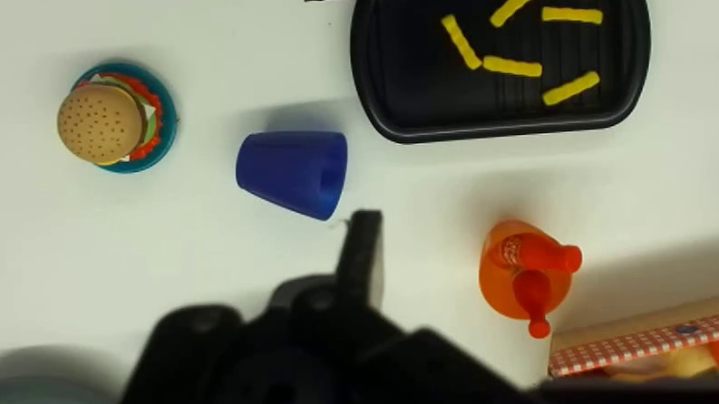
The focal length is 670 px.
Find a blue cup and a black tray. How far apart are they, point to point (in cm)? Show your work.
Blue cup: pixel (293, 162), depth ≈ 55.0 cm
Black tray: pixel (433, 101), depth ≈ 59.8 cm
Difference across the image ≈ 12.8 cm
Depth difference = 59.8 - 55.0 = 4.8 cm
Total distance = √(difference across the image² + depth difference²) = √(12.8² + 4.8²) = 13.7 cm
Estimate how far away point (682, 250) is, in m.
0.635
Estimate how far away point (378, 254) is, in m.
0.142
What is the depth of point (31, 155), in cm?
60.6
